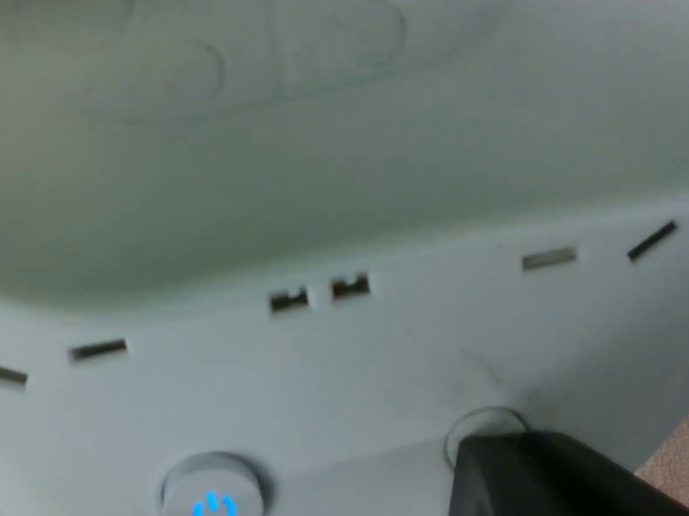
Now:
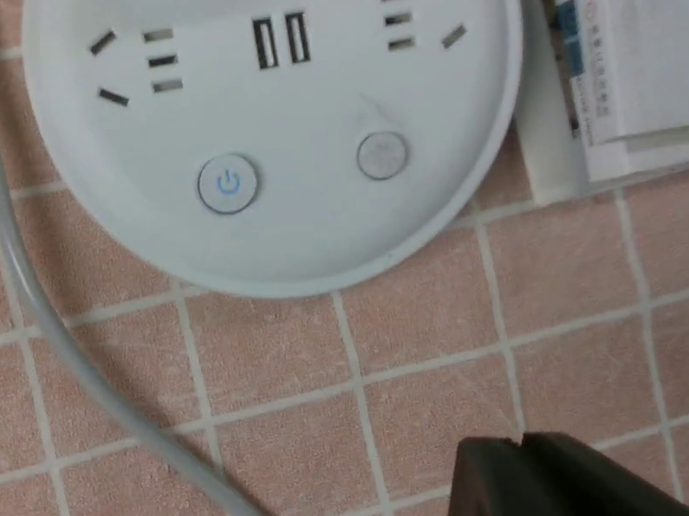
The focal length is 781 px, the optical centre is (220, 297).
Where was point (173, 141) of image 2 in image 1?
[113, 439]
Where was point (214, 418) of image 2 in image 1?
out of view
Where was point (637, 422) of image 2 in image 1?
out of view
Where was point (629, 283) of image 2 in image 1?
out of view
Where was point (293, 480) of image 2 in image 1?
out of view
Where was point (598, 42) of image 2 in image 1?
out of view
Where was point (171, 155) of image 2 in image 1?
[110, 460]
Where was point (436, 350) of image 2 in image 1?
out of view
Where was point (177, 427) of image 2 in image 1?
out of view
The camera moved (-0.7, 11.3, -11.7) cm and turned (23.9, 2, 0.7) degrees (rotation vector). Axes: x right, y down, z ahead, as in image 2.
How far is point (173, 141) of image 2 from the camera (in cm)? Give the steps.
In image 1: (113, 439)
Lens distortion: small
Without the rotation = (113, 439) rotated by (-23.9, -2, -0.7) degrees = (66, 832)
Disparity in y = 832 - 141 = 691 px
Pixels from centre = 832 - 297 = 535 px
Depth = (focal length * move down - pixels from centre * move ahead) / disparity = (781 * 11.3 - 535 * (-11.7)) / 691 = (8825.3 - (-6259.5)) / 691 = 15084.8 / 691 = 21.8 cm
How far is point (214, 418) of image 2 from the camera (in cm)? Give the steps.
In image 1: out of view, so can't triangulate
Depth by eye ≈ 24.9 cm
